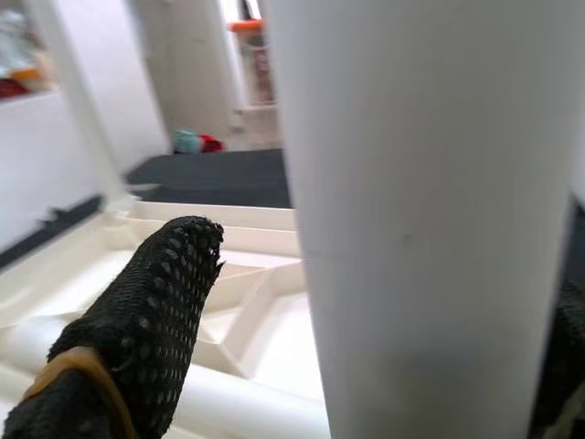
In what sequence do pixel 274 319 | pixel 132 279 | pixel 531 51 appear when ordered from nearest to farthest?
1. pixel 531 51
2. pixel 132 279
3. pixel 274 319

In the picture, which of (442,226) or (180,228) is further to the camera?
(180,228)

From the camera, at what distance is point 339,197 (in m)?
0.06

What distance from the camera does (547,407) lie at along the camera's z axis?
0.06m

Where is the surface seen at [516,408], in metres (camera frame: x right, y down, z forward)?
(0.037, 0.032, 0.060)

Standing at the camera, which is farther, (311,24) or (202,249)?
(202,249)

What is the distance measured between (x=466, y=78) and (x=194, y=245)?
6.3 cm

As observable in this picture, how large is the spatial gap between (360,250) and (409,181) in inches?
0.54

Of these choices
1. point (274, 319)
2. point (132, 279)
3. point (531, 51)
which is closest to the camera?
point (531, 51)

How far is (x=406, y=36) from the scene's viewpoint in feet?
0.15

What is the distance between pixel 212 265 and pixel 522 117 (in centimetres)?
6.9

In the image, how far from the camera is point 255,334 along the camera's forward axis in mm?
290

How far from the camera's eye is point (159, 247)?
3.03 inches

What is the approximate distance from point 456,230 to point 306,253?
25 mm

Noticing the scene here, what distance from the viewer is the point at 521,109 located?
0.05 metres

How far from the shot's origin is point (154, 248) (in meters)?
0.08

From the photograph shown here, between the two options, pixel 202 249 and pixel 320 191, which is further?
pixel 202 249

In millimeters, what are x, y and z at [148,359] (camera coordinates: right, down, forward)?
(-23, 24, 60)

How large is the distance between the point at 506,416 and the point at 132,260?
0.07m

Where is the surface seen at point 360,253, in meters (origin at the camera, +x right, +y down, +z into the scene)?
(0.011, 0.006, 0.060)

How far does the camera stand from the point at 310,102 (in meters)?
0.05

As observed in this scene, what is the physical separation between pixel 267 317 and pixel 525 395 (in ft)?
0.86

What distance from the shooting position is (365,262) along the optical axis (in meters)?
0.06
